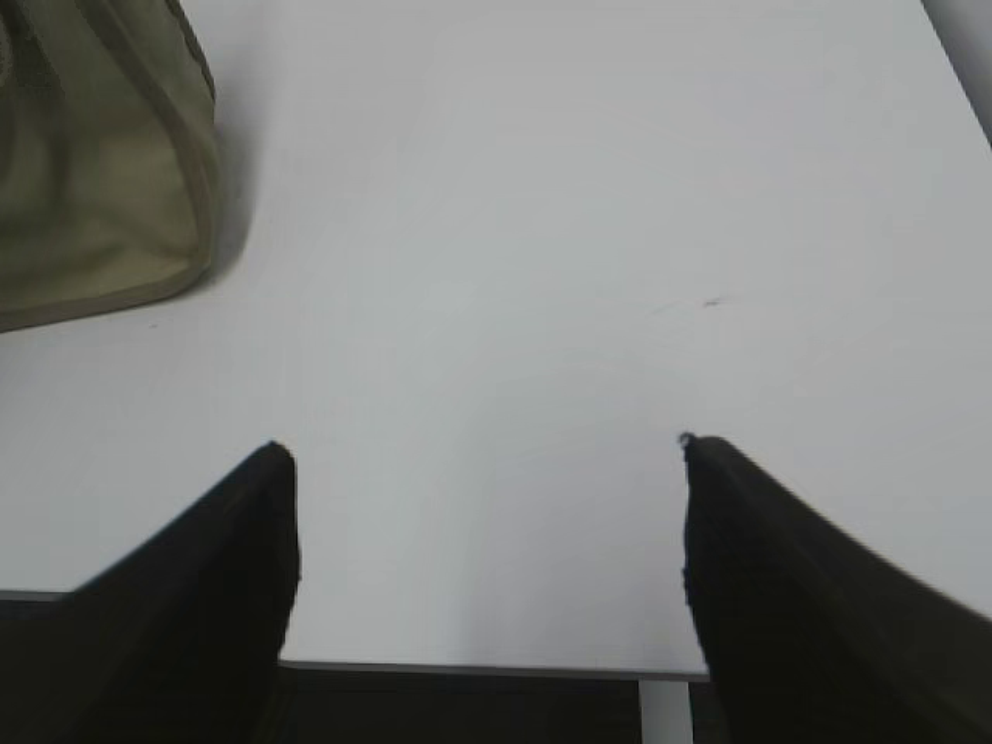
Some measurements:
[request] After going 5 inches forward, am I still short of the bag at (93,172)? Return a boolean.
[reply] True
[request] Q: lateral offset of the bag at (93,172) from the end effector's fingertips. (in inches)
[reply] It's 7.4 inches left.
